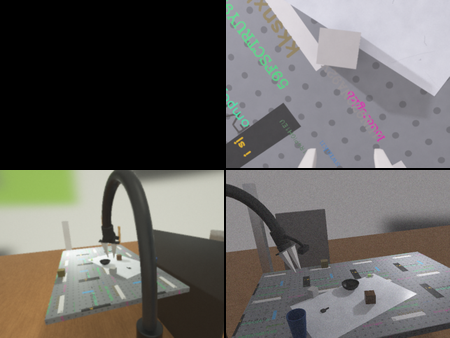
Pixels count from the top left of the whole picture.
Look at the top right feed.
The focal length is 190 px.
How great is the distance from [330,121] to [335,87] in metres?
0.046

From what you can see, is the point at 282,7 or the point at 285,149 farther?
the point at 285,149

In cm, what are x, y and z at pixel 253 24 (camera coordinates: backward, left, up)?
(-23.9, 10.6, 7.4)

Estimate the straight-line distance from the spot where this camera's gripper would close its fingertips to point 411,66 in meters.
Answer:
0.155

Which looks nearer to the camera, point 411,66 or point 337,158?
point 411,66

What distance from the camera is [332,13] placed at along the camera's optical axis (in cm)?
22.6

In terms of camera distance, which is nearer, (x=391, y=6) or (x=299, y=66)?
(x=391, y=6)

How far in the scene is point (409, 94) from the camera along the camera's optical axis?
0.232 m

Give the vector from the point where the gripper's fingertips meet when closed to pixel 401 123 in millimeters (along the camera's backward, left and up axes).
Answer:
(-130, -75, -11)

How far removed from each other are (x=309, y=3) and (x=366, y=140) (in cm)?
18.3

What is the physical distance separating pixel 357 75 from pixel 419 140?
113mm

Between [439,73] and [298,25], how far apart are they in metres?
0.176

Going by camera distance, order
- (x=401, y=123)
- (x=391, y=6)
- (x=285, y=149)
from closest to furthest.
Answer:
(x=391, y=6), (x=401, y=123), (x=285, y=149)

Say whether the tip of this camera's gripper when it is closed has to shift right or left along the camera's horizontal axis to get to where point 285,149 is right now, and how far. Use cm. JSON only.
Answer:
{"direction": "left", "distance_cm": 7.5}

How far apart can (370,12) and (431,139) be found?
0.562 feet

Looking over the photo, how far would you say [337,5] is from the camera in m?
0.224

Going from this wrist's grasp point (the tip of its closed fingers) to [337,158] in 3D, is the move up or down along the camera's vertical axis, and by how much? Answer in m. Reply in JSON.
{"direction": "down", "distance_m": 0.060}

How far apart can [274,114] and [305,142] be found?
5.4 centimetres

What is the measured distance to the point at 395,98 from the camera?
234mm

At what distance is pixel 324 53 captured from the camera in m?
0.193

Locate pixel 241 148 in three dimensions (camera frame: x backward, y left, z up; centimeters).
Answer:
(-26.9, 13.6, -9.0)

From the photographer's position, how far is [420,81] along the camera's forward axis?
0.747ft

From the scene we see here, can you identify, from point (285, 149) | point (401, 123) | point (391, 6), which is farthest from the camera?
point (285, 149)

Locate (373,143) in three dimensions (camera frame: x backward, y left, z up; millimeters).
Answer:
(-247, -45, -77)

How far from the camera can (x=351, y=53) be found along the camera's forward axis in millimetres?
190

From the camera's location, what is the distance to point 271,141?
26.2 centimetres

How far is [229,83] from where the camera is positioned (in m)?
0.255
